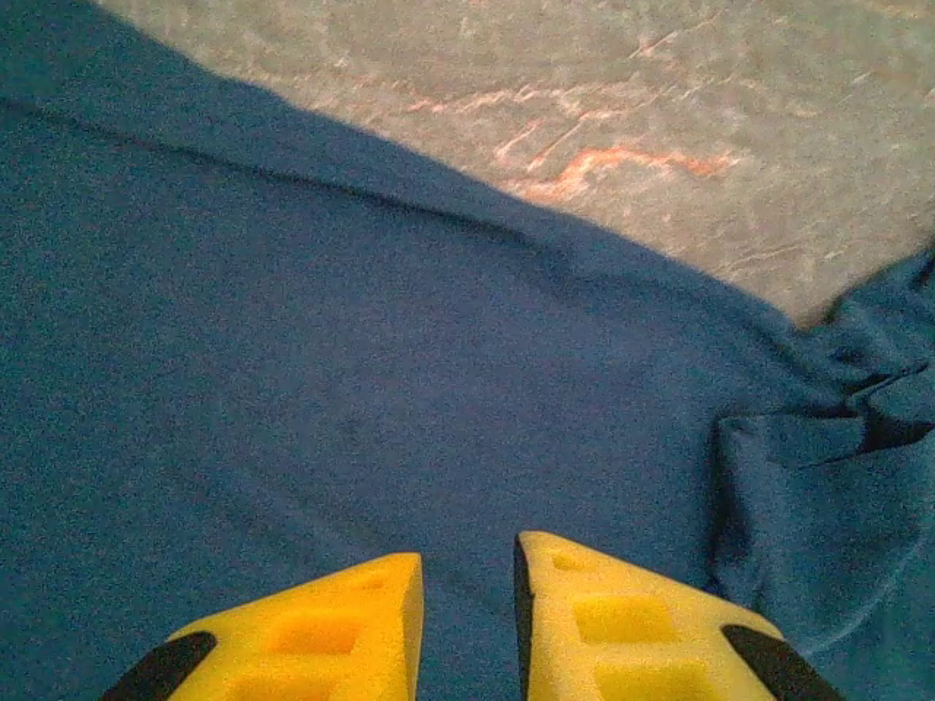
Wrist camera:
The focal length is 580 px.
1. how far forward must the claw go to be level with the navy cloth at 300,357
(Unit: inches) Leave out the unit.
4.1
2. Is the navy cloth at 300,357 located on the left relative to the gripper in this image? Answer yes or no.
yes
